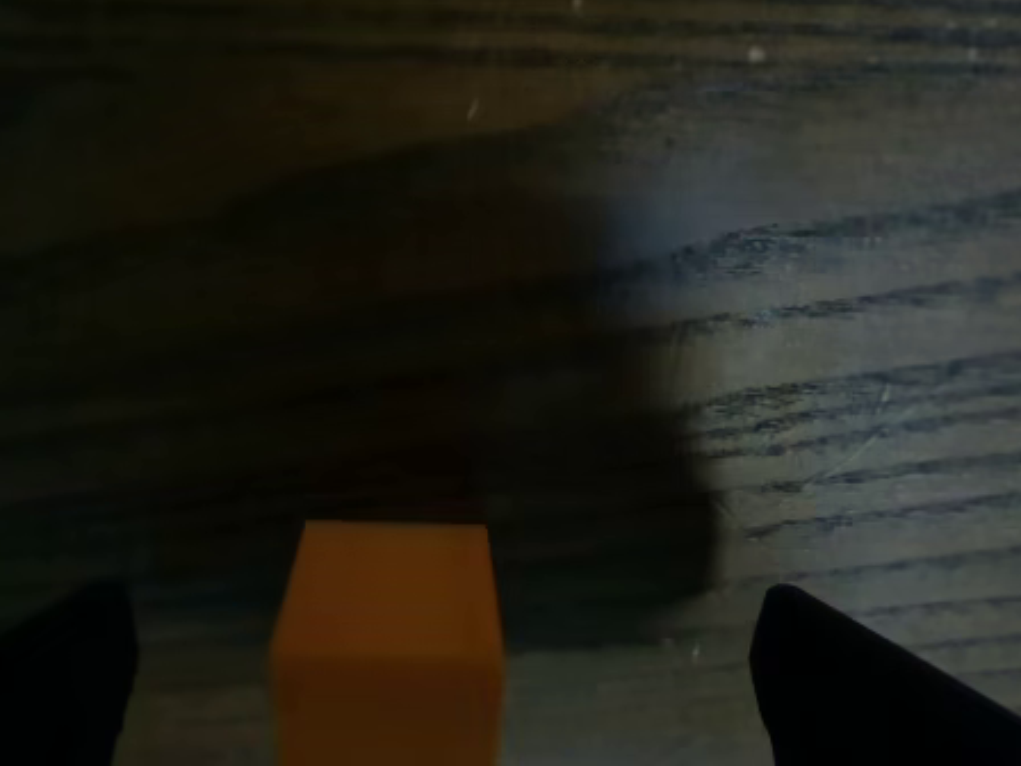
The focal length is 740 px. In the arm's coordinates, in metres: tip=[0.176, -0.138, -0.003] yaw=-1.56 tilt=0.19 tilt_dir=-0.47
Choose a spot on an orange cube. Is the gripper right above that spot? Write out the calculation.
Orange cube: pixel (386, 644)
Spot straight below the gripper: (437, 631)
Error right in the image ≈ -0.006 m
Error up in the image ≈ 0.013 m
Image right, in the arm's axes = (cos(yaw), sin(yaw)) = (cos(-1.56), sin(-1.56)) = (0.011, -1.000)
Image up, in the arm's axes = (-sin(yaw), cos(yaw)) = (1.000, 0.011)
Move = error right * image right + error up * image up = -0.006 * (0.011, -1.000) + 0.013 * (1.000, 0.011) = (0.013, 0.006) m
New position = tip + move = (0.176, -0.138) + (0.013, 0.006) = (0.189, -0.132) m
Length of the move = sqrt(0.013^2 + 0.006^2) = 0.014 m
Lined up (within 0.02 m)? 0.014 < 0.02, so yes
